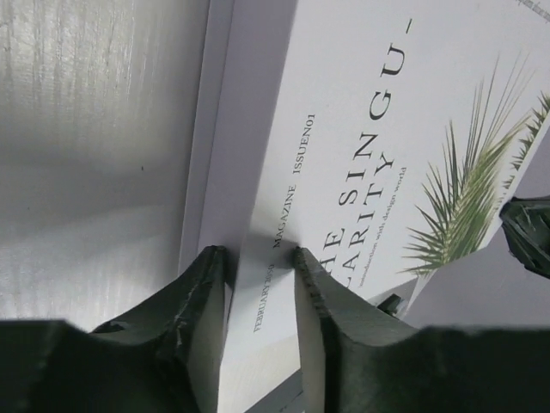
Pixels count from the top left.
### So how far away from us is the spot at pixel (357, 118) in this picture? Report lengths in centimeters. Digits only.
14.1

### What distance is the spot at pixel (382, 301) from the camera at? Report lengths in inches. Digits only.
23.1

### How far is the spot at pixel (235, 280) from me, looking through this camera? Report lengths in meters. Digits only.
0.137

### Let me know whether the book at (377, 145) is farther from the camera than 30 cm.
No.

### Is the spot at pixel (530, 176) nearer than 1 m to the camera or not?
Yes.

